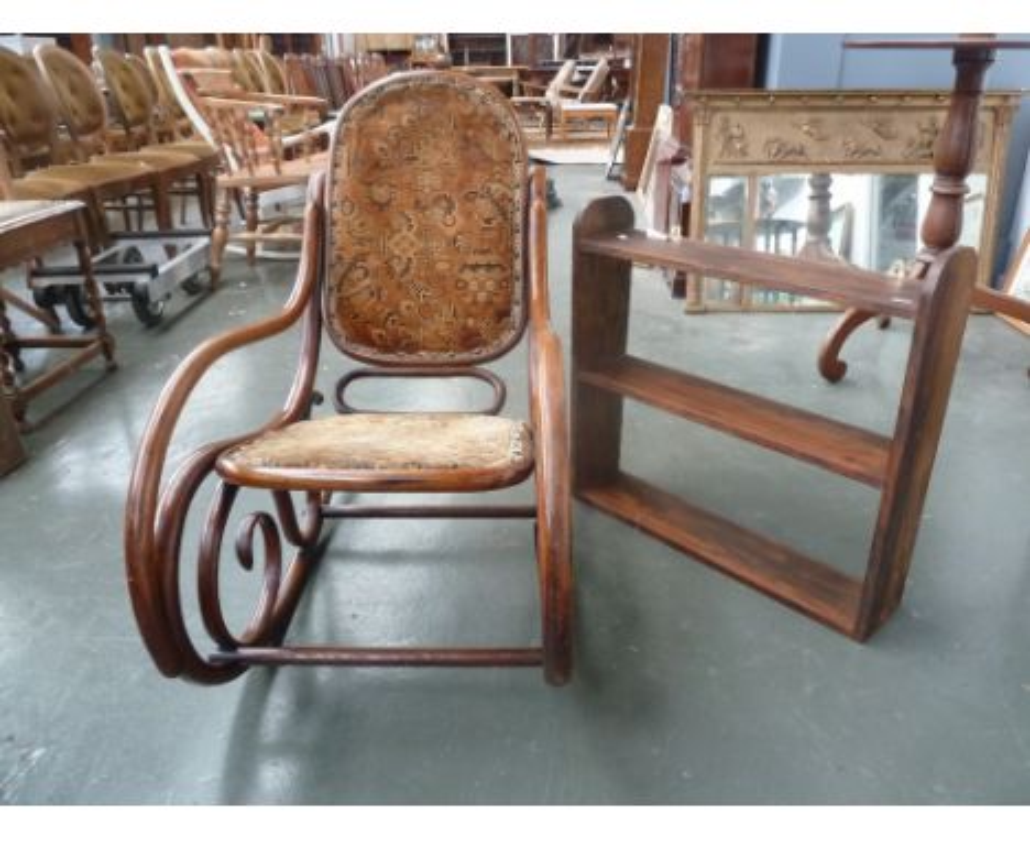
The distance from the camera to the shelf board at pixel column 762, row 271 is 1.67 metres.
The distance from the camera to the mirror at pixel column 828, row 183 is 3.05 metres.
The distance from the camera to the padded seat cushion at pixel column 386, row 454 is 1.49 metres.
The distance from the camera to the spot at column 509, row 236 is 1.84 metres.
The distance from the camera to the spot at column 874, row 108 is 2.89 metres.
